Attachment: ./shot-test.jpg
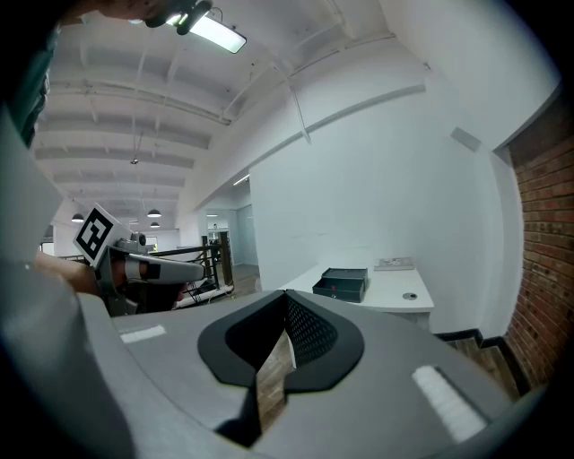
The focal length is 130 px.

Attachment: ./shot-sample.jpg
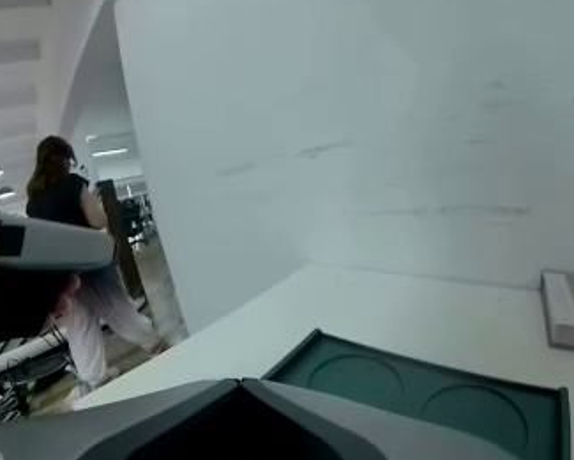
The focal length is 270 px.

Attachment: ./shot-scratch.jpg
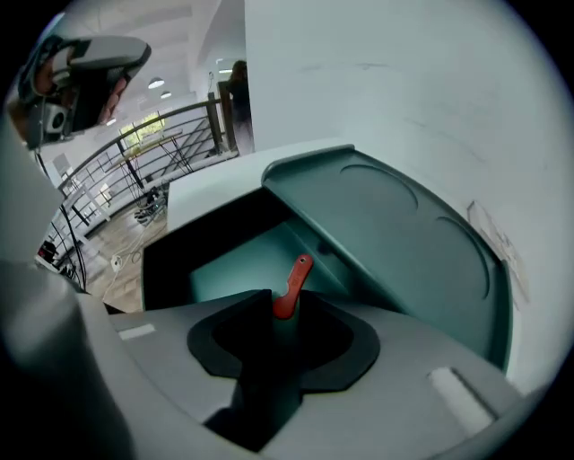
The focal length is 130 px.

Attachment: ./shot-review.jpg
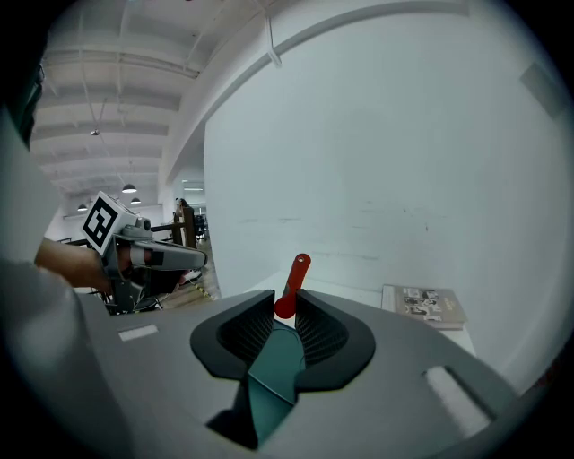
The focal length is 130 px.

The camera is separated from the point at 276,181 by 0.65 m.
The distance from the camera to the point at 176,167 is 2.05 m.
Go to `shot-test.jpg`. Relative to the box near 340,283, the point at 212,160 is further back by 1.97 m.
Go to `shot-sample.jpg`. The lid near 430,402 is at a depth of 0.18 m.
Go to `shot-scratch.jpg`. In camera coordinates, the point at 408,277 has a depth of 0.06 m.
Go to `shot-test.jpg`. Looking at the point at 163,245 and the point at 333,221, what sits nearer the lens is the point at 333,221.
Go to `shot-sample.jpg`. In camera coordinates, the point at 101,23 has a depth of 1.08 m.
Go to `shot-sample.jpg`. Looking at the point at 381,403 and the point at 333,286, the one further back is the point at 333,286.
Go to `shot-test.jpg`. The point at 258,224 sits 1.72 m from the camera.
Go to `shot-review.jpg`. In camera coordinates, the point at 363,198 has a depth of 0.43 m.
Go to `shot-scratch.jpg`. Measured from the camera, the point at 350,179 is 0.12 m away.
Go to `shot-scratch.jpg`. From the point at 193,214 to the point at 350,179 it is 0.21 m.
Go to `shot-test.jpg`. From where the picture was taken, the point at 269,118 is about 1.48 m away.
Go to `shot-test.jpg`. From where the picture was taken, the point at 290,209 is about 1.40 m away.
